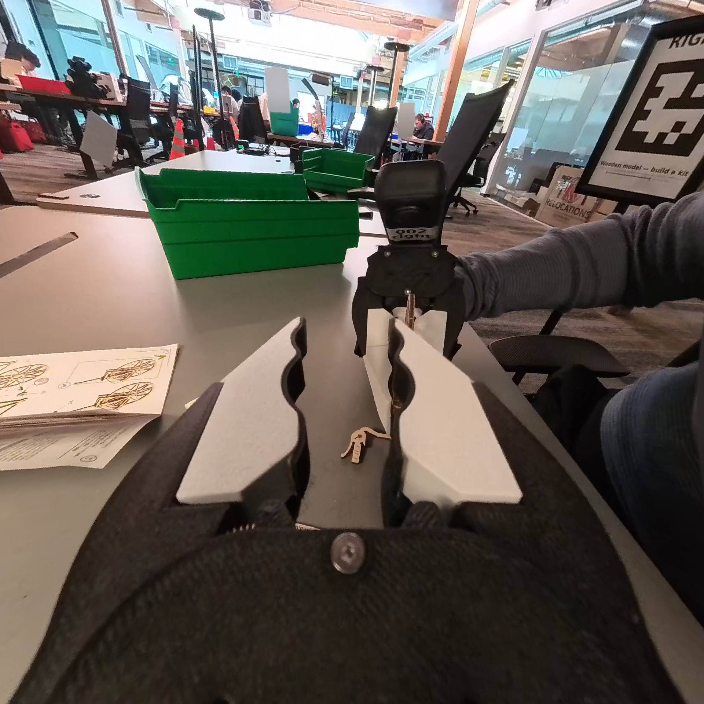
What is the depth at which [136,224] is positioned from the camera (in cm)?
55.1

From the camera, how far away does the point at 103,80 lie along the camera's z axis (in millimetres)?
3210

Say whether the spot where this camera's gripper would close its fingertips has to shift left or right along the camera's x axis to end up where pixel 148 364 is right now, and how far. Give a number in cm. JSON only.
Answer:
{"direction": "left", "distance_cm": 18.5}

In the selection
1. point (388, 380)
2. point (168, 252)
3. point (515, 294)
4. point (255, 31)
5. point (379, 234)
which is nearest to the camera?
point (388, 380)

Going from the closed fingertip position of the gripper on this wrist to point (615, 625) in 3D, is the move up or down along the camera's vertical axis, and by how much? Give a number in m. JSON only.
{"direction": "down", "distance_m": 0.057}

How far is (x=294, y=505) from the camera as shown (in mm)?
177

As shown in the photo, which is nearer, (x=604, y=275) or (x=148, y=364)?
(x=148, y=364)

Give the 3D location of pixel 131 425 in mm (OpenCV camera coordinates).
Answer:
(-144, 48, 193)

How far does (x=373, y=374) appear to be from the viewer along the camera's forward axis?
22.9 cm

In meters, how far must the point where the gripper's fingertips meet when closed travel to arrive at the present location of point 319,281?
0.32

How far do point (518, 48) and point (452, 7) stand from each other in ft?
4.33

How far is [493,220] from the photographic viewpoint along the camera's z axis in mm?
4401

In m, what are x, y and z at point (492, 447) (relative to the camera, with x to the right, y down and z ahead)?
(0.035, 0.024, 0.073)

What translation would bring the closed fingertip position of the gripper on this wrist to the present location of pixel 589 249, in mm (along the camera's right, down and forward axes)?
(267, -100, 180)

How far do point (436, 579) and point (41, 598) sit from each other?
202 millimetres

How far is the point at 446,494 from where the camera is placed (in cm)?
6.4

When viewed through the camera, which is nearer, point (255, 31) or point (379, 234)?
point (379, 234)

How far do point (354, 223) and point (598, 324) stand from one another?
2.29 metres

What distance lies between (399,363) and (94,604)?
8.9 cm

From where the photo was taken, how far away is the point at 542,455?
0.234ft

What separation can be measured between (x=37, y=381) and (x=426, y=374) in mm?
312

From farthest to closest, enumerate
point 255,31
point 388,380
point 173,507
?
point 255,31
point 388,380
point 173,507

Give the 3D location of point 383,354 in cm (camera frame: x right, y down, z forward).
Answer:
(2.5, 0.2, 23.2)

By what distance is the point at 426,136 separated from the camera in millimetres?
4993

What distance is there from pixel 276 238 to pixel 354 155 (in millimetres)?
945

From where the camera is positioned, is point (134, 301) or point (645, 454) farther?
point (134, 301)

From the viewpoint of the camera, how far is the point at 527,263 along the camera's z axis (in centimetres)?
33.0
